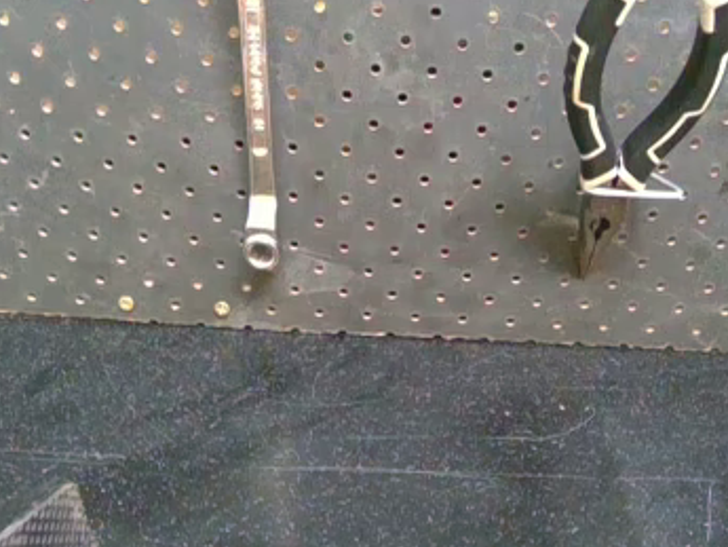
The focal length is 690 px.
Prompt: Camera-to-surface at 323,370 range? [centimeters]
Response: Approximately 35.9 cm.

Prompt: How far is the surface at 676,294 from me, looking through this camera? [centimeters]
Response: Approximately 35.9 cm.

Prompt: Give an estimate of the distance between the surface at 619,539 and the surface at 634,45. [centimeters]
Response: Approximately 21.4 cm.

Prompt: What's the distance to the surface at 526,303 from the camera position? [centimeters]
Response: Approximately 36.9 cm.

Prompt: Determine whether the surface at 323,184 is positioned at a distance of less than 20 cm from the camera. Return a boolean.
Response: False

